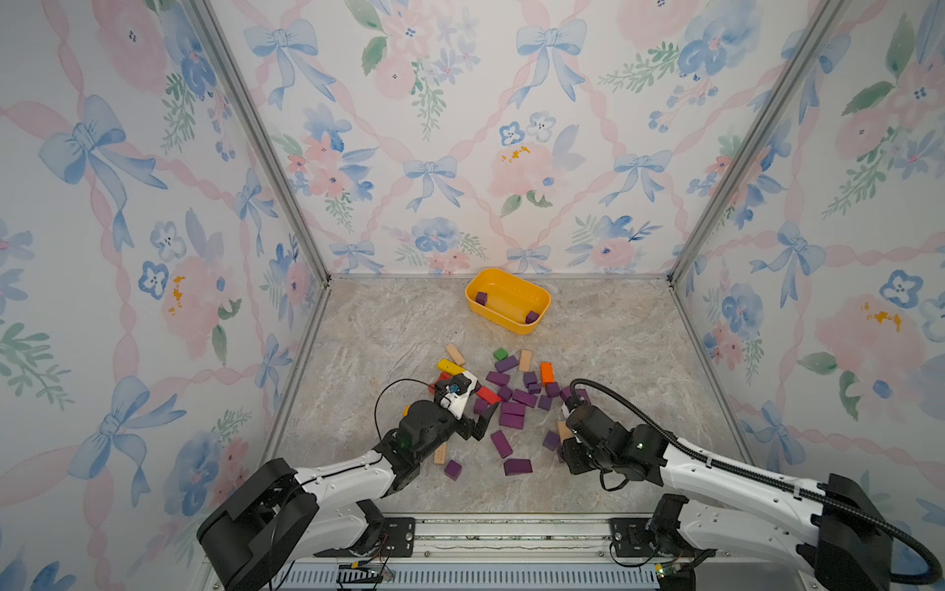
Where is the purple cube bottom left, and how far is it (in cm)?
(453, 469), 82.5 cm
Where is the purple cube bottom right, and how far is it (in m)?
(552, 440), 0.866 m
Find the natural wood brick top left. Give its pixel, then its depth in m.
(456, 357), 1.025 m
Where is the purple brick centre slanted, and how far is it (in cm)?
(520, 397), 95.6 cm
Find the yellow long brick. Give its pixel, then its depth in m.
(451, 367), 1.002 m
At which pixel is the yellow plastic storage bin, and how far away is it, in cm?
(511, 297), 116.6 cm
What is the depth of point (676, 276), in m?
1.239
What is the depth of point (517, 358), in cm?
102.8
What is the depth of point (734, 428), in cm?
95.7
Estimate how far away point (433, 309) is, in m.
1.145
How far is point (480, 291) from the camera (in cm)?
116.1
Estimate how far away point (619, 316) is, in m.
1.131
